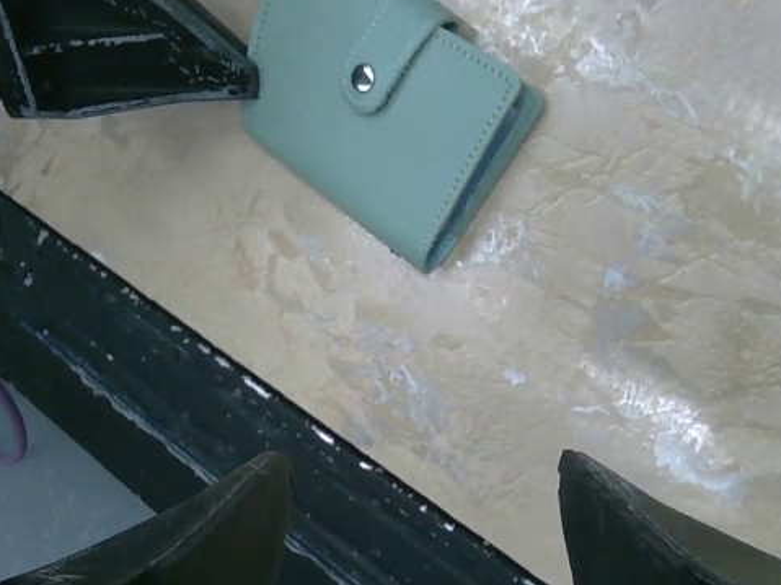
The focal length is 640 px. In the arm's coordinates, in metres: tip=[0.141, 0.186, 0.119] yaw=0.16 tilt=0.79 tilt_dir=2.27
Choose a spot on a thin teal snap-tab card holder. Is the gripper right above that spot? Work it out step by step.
Thin teal snap-tab card holder: pixel (387, 109)
Where the gripper would land: (556, 378)
Offset right in the picture: about -0.059 m
Offset up in the picture: about 0.097 m
Picture right, in the arm's axes = (cos(yaw), sin(yaw)) = (cos(0.16), sin(0.16)) = (0.987, 0.159)
Picture up, in the arm's axes = (-sin(yaw), cos(yaw)) = (-0.159, 0.987)
Move = offset right * picture right + offset up * picture up = -0.059 * (0.987, 0.159) + 0.097 * (-0.159, 0.987) = (-0.074, 0.086) m
Target = tip + move = (0.141, 0.186) + (-0.074, 0.086) = (0.067, 0.272) m
Distance to move = sqrt((-0.074)^2 + 0.086^2) = 0.113 m
Lined up (within 0.02 m)? 0.113 >= 0.02, so no
